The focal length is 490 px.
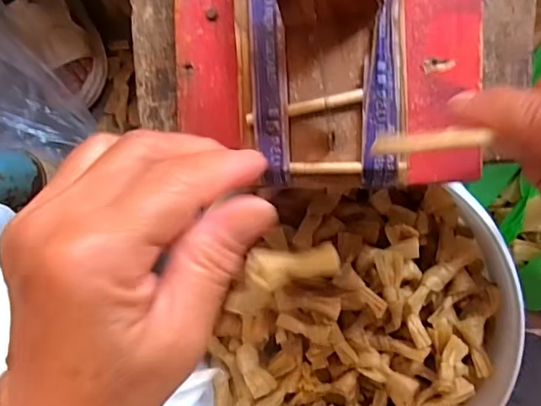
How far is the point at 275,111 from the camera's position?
10.20 inches

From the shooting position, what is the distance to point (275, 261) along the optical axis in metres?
0.27

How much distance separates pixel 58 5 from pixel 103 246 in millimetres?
649

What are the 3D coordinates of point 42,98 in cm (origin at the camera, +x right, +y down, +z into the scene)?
(-31.4, -14.1, 71.2)

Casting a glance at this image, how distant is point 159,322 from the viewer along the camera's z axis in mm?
167

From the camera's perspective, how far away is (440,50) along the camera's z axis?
268 mm

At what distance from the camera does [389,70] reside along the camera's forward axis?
24.9 centimetres

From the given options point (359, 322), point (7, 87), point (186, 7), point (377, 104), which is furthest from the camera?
point (7, 87)

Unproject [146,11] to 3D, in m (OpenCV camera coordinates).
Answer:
(-0.073, -0.112, 0.307)

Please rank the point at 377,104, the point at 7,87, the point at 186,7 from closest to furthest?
the point at 377,104 < the point at 186,7 < the point at 7,87

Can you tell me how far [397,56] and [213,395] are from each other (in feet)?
1.08

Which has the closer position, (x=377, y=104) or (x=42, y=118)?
(x=377, y=104)

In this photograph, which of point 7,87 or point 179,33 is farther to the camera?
point 7,87

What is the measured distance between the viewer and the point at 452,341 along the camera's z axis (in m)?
0.40

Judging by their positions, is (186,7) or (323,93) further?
(186,7)

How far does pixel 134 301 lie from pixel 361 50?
0.563 feet

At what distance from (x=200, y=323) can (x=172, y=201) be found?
1.70 inches

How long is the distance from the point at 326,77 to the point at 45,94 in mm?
566

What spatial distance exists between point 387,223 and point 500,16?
184 mm

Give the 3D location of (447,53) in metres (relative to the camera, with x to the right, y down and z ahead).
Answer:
(0.095, -0.079, 0.268)

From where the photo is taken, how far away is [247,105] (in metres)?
0.27

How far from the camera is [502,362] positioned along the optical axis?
1.271 ft

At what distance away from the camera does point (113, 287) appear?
0.510 ft
